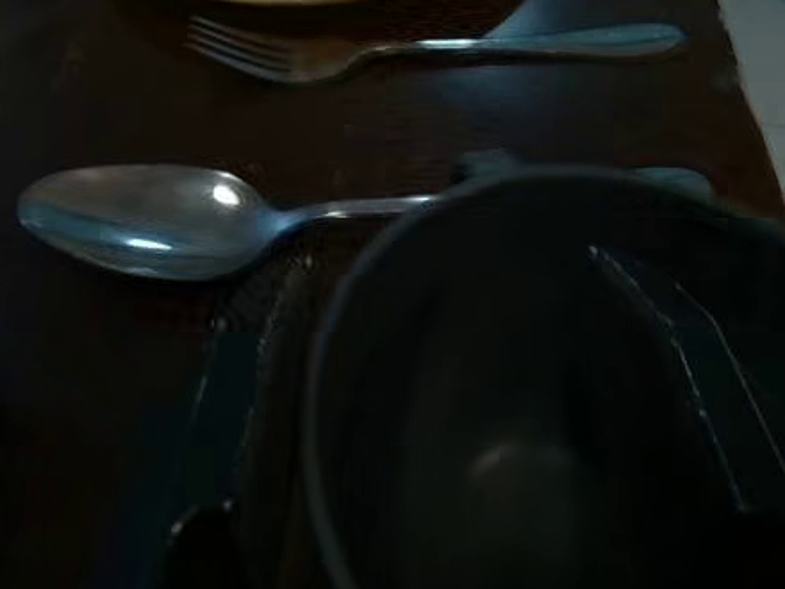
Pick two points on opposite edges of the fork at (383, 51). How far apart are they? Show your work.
Real size ~ 16.1 cm
Edge pixels: (195, 49), (655, 56)
Size in the image = sqrt((655 - 195)**2 + (56 - 49)**2) = 460 px
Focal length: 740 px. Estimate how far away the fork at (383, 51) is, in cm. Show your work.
Distance = focal length * real size / size in the image = 740 * 16.1 / 460 = 25.9 cm
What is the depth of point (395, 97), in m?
0.244
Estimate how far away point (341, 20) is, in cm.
26.9
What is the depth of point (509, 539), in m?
0.139
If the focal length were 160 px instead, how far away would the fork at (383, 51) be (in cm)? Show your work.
Distance = focal length * real size / size in the image = 160 * 16.1 / 460 = 5.6 cm
